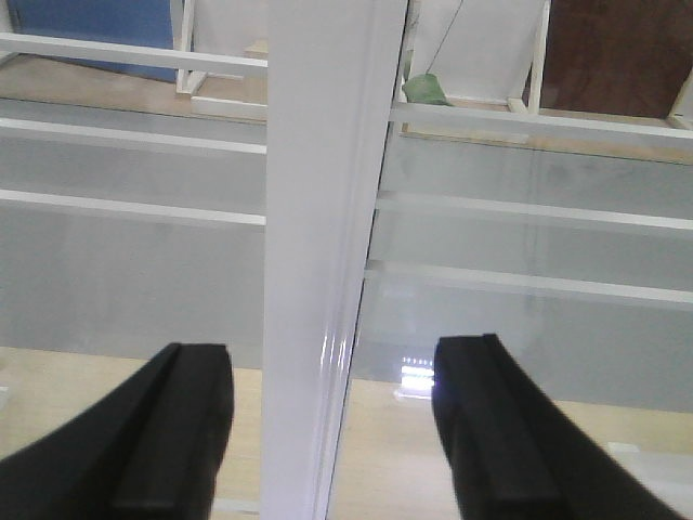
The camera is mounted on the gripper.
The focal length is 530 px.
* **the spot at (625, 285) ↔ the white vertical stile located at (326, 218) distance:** 9.8 inches.
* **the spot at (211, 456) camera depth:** 3.7 inches.
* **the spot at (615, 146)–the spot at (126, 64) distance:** 13.4 inches.
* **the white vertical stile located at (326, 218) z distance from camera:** 14.9 inches.
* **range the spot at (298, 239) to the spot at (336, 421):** 8.8 inches.
